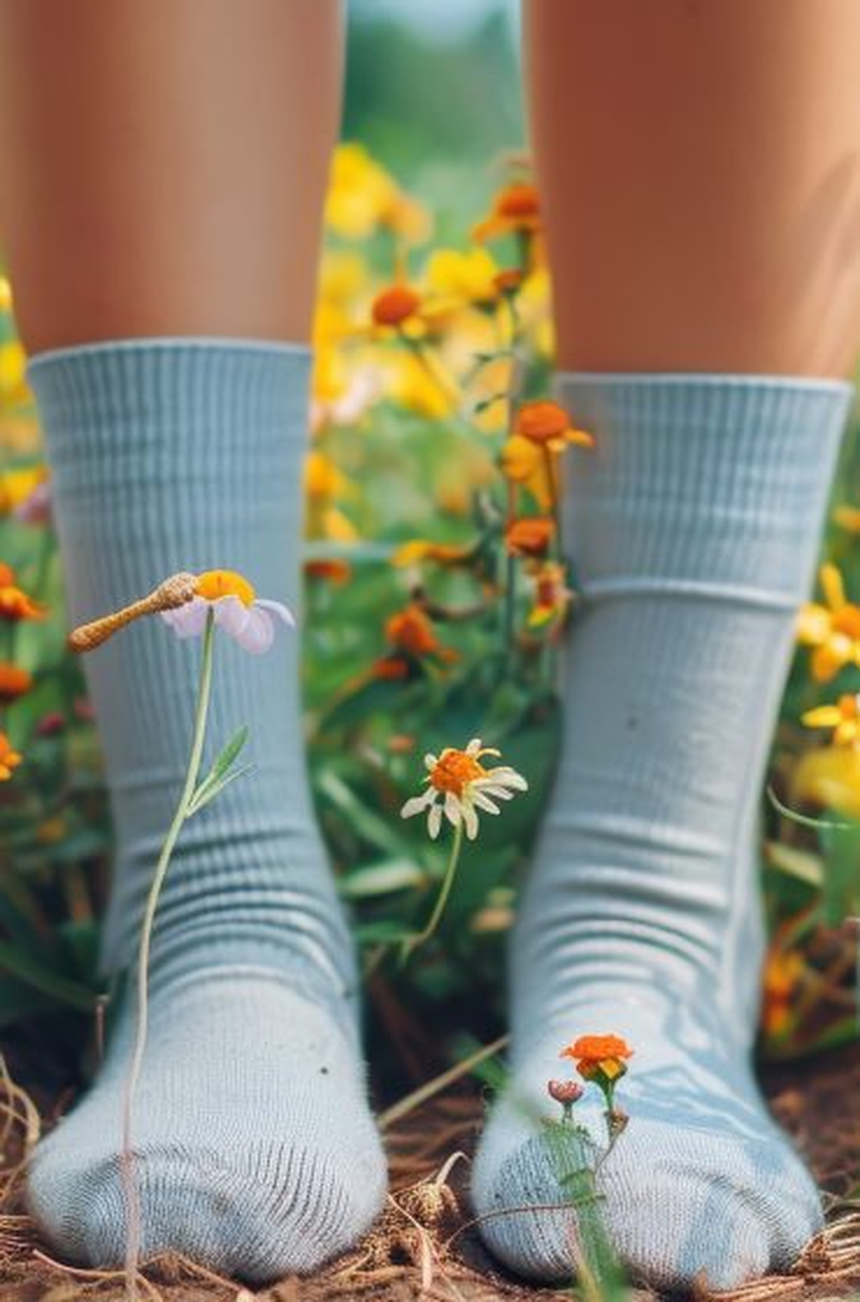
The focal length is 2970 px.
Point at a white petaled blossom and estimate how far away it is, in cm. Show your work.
Pixel: (228, 612)
Opposite edges: (161, 612), (294, 624)
Size in pixels = sqrt((294 - 161)^2 + (624 - 612)^2) = 134 px
Physical size: about 3.5 cm
Depth = focal length * physical size / size in pixels = 2970 * 3.5 / 134 = 77.6 cm
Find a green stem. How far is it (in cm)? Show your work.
Pixel: (440, 898)
Opposite edges: (405, 961), (461, 824)
Size in pixels = sqrt((461 - 405)^2 + (961 - 824)^2) = 148 px
Physical size: about 4.1 cm
Depth = focal length * physical size / size in pixels = 2970 * 4.1 / 148 = 82.3 cm
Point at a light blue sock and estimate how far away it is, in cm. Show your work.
Pixel: (240, 863)
Opposite edges: (170, 340), (240, 1275)
Size in pixels = sqrt((240 - 170)^2 + (1275 - 340)^2) = 938 px
Physical size: about 28.0 cm
Depth = focal length * physical size / size in pixels = 2970 * 28.0 / 938 = 88.7 cm
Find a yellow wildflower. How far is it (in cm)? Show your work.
Pixel: (370, 198)
Opposite edges: (333, 168), (421, 240)
Size in pixels = sqrt((421 - 333)^2 + (240 - 168)^2) = 114 px
Physical size: about 4.9 cm
Depth = focal length * physical size / size in pixels = 2970 * 4.9 / 114 = 127.7 cm
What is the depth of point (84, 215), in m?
0.871
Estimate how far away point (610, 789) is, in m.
0.916
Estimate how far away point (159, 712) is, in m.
0.890
